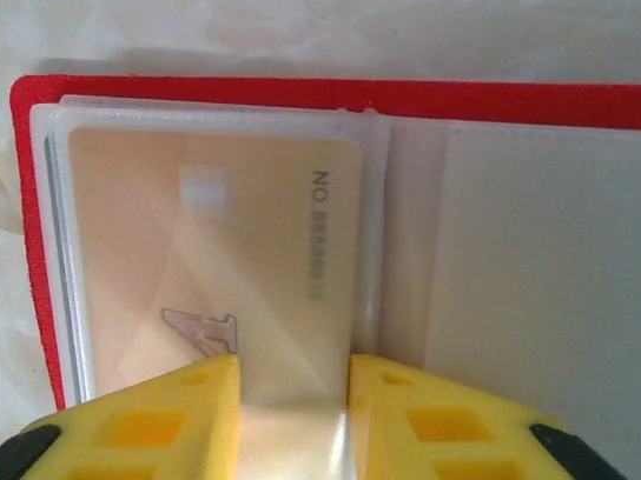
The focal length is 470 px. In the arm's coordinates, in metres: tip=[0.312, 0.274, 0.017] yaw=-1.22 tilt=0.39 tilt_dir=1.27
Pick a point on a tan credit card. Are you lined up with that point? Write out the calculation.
Tan credit card: pixel (218, 239)
Going straight down, the gripper lands at: (296, 377)
Error right in the image ≈ -0.013 m
Error up in the image ≈ 0.029 m
Image right, in the arm's axes = (cos(yaw), sin(yaw)) = (cos(-1.22), sin(-1.22)) = (0.344, -0.939)
Image up, in the arm's axes = (-sin(yaw), cos(yaw)) = (0.939, 0.344)
Move = error right × image right + error up × image up = -0.013 × (0.344, -0.939) + 0.029 × (0.939, 0.344) = (0.023, 0.022) m
Goal = tip + move = (0.312, 0.274) + (0.023, 0.022) = (0.335, 0.296) m
Distance to move = √(0.023² + 0.022²) = 0.032 m
Lined up (within 0.02 m)? 0.032 ≥ 0.02, so no
